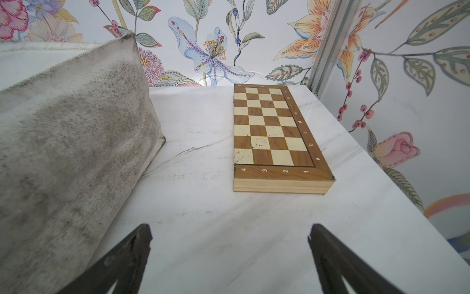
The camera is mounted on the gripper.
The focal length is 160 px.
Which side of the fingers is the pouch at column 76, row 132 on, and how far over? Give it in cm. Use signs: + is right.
-12.2
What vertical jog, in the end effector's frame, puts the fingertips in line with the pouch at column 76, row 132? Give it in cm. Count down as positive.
-3.6
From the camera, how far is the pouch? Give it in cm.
12.9
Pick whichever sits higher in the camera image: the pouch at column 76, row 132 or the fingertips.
The pouch at column 76, row 132
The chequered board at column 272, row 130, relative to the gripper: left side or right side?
right
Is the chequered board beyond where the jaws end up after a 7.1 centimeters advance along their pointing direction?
Yes
